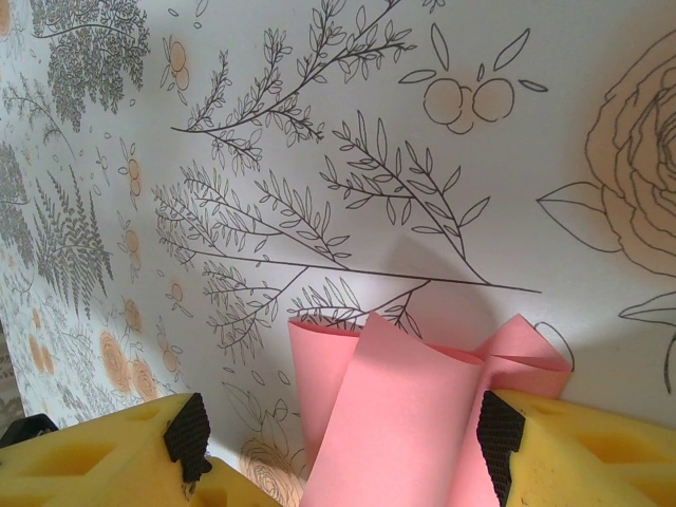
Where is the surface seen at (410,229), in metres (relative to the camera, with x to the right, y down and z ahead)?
(0.016, -0.006, 0.098)

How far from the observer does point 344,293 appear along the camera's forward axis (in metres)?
0.12

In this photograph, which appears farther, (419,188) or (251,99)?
(251,99)

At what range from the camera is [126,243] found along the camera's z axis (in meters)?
0.20

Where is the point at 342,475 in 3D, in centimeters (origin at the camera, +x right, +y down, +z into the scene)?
(0.0, 6.2, 11.4)

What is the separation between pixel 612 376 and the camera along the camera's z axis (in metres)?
0.08

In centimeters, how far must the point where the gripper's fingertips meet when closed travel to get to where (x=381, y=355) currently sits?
1.9

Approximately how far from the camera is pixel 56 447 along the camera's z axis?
6.8 cm

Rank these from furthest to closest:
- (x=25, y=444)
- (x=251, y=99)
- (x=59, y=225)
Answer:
(x=59, y=225), (x=251, y=99), (x=25, y=444)

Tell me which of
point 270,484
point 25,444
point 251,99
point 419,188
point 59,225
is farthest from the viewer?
point 59,225

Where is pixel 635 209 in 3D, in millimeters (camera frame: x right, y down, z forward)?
(49, -7, 68)

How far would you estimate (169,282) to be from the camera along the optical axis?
0.600 ft

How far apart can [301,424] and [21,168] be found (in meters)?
0.30

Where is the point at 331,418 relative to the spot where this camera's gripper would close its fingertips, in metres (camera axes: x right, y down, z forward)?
(-0.004, 0.011, 0.023)

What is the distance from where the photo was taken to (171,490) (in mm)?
75

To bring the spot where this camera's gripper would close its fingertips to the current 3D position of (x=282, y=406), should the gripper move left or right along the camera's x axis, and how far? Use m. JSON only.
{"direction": "left", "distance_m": 0.022}

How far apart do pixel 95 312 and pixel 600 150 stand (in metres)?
0.28

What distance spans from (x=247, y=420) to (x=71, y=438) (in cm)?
10.1

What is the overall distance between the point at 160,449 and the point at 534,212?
8.1 cm

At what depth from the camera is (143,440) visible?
0.224 feet

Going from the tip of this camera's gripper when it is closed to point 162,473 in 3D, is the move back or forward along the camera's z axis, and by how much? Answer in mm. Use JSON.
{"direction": "back", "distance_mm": 21}

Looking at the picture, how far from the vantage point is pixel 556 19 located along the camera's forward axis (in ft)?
0.23

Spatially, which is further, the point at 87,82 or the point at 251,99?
the point at 87,82

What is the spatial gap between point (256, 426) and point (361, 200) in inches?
4.16

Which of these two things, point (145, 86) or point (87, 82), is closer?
point (145, 86)

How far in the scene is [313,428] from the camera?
0.13m

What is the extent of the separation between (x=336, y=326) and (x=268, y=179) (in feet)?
0.16
